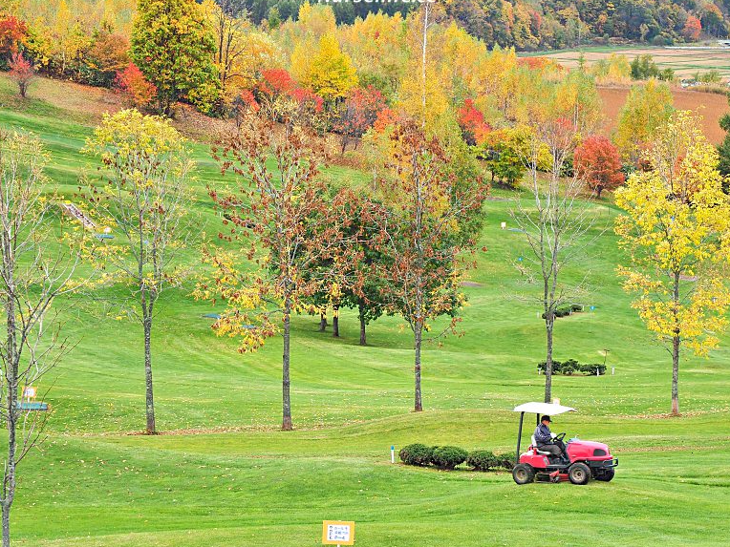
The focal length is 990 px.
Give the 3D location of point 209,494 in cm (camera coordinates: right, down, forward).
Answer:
(-539, 766, 3454)

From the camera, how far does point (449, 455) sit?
120 ft

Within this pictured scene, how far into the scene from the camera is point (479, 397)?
56762 mm

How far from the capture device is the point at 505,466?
3659 cm

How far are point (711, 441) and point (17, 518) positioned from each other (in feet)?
89.7

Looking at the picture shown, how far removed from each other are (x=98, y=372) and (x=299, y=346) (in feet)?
56.4

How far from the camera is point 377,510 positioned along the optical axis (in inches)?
1240

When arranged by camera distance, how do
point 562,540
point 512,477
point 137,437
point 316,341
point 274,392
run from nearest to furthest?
point 562,540 < point 512,477 < point 137,437 < point 274,392 < point 316,341

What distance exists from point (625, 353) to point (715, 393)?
60.8 feet

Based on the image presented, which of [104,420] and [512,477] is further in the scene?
[104,420]

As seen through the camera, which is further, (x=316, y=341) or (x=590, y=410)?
(x=316, y=341)

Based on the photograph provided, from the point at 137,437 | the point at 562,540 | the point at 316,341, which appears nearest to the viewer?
the point at 562,540

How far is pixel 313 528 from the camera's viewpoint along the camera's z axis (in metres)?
29.2

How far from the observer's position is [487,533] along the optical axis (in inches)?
1068

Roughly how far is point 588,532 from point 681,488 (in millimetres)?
7348

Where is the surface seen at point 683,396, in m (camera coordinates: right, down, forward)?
(18.79, 7.27, 58.20)

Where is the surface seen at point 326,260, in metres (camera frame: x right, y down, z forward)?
(-2.86, -0.99, 73.22)

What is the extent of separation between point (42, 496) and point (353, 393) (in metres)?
26.4

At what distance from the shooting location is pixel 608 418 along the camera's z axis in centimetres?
4891

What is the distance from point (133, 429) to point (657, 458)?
24.7 m

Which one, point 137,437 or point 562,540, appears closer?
point 562,540

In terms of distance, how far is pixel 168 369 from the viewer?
64.1 metres

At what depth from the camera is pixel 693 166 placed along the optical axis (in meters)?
51.6
